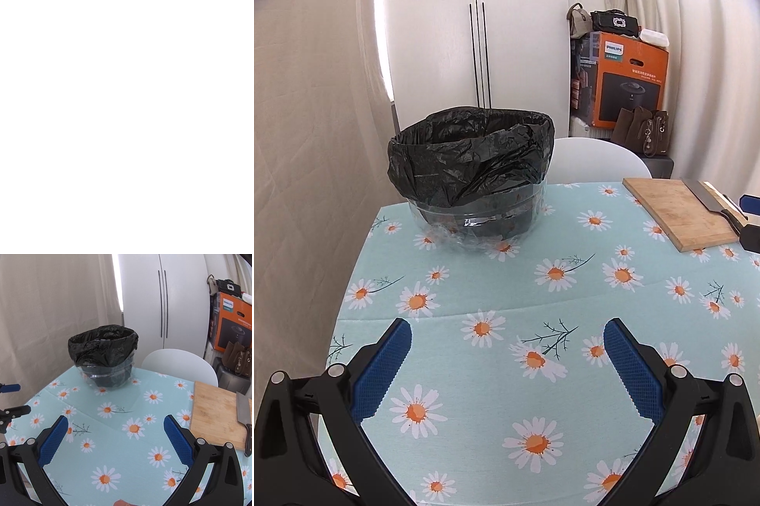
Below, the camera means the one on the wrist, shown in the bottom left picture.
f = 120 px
**Does the black bag at [103, 349] lie beyond 20 centimeters of the camera? Format: JSON**
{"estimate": true}

**I need to know if the white chair at [179, 364] is closer than 35 centimeters to the camera. Format: JSON**
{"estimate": false}

**In terms of distance to the camera, which is greater: the daisy tablecloth at [114, 428] or the spot at [179, 364]? Format: JSON**
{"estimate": "spot at [179, 364]"}

**What's nearer the camera in this picture, the spot at [194, 382] or the spot at [115, 438]? Format: JSON**
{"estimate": "spot at [115, 438]"}

**I want to know how far the spot at [145, 337] is from the camera. Report lengths in centimeters. Format: JSON**
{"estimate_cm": 136.1}

**Please estimate how far the black bag at [103, 349] lies from the white chair at [179, 364]. Report lengths in centimeters. Format: JSON**
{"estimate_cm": 38.4}

**What's the z-distance of the spot at [73, 307] from the camera? Report lengths in centimeters. Format: JSON**
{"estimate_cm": 68.9}

**Is distance camera to the spot at [75, 389] smaller than 60 centimeters? Format: JSON**
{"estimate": true}

